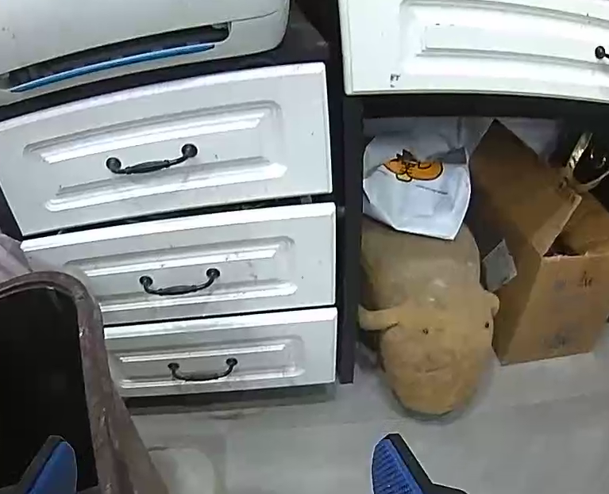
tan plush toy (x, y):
(424, 323)
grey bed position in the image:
No grey bed in this image
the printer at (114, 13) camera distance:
43 centimetres
